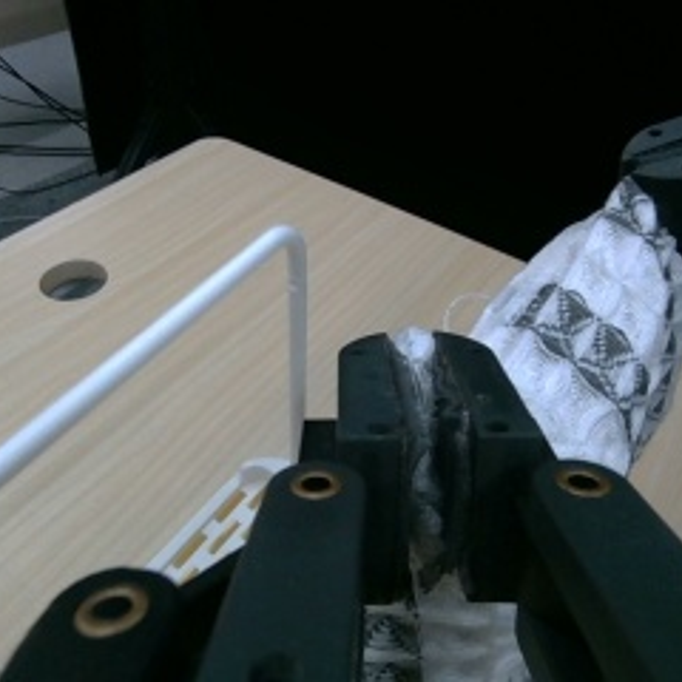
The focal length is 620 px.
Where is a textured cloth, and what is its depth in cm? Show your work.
Pixel: (583, 325)
Opposite edges: (541, 252), (667, 403)
Apparent size = √((667 - 541)² + (403 - 252)²) = 197 px
Physical size ≈ 4.9 cm
Distance = focal length × physical size / apparent size = 620 × 4.9 / 197 = 15.4 cm
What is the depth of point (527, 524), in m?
0.06
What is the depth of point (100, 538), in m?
0.33
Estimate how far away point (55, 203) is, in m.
1.60
